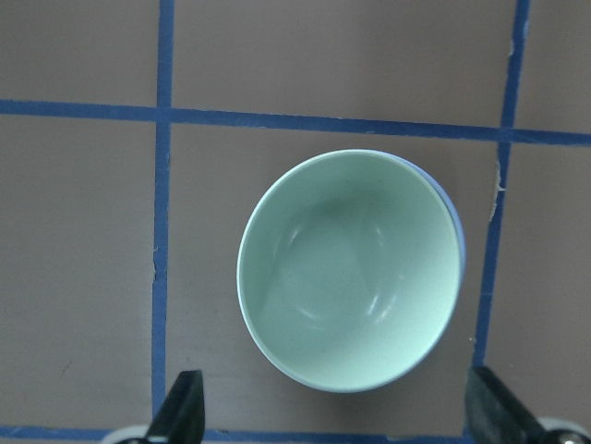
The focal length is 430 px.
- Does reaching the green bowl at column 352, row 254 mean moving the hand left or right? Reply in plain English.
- To reach the green bowl at column 352, row 254, the hand has to go right.
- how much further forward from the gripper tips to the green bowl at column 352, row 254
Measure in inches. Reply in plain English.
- To be level with the green bowl at column 352, row 254, the gripper must still advance 5.9 inches.
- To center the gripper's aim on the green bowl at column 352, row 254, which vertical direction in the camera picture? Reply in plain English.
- In image space, the end effector points at the green bowl at column 352, row 254 after moving up.
